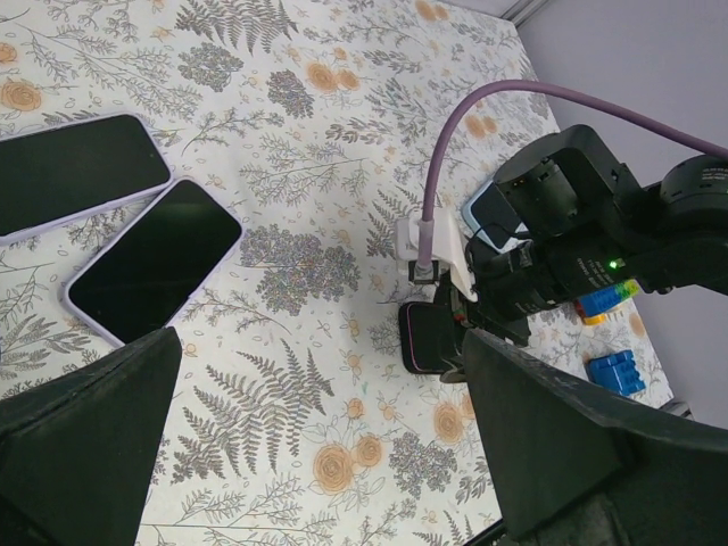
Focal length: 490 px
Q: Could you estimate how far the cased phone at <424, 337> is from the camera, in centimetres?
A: Close to 51.4 centimetres.
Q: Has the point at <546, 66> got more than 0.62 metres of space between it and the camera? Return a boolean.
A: True
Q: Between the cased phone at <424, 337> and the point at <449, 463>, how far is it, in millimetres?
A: About 127 millimetres, straight-line.
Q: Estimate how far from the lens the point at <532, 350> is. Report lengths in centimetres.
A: Estimated at 63.1 centimetres.
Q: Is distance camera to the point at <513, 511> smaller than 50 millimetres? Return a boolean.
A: False
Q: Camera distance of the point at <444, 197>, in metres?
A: Roughly 0.631 metres.
